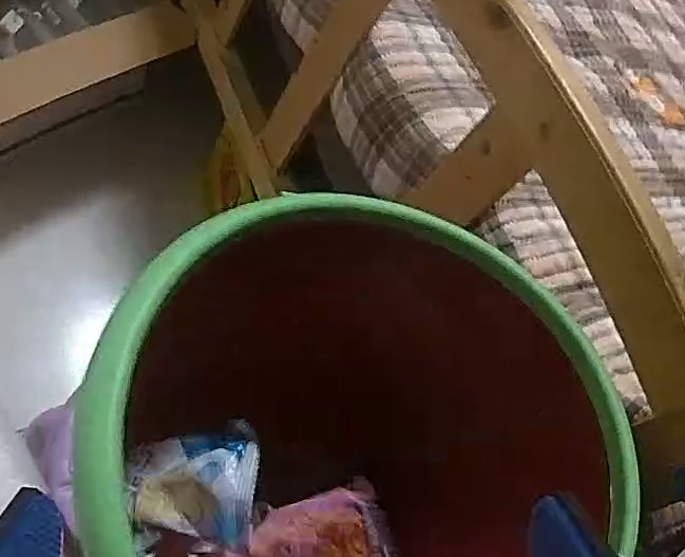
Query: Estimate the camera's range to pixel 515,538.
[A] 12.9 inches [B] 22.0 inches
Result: [A]
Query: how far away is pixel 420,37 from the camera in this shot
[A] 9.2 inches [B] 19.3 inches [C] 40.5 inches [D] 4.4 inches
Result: [B]
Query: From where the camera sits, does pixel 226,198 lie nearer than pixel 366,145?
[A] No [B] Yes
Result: [A]
